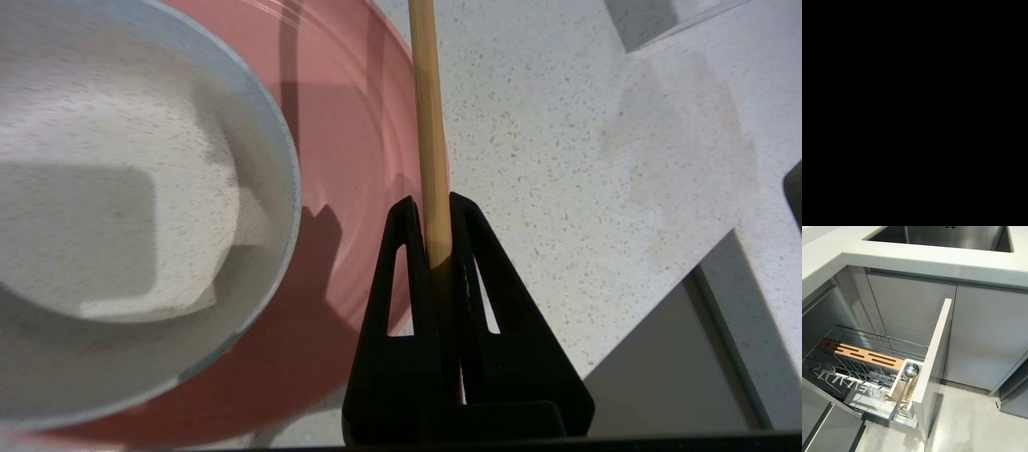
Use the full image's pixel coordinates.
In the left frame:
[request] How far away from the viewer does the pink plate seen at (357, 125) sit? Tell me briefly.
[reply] 19.7 cm.
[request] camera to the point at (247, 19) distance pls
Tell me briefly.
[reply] I'd estimate 18.2 cm.
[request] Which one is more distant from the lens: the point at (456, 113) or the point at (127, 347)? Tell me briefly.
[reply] The more distant is the point at (456, 113).
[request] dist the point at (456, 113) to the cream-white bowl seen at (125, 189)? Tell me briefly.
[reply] 15.9 cm
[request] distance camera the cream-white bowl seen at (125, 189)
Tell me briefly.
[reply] Roughly 15.6 cm from the viewpoint.
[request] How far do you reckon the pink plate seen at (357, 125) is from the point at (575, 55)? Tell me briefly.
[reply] I'd say 16.5 cm.
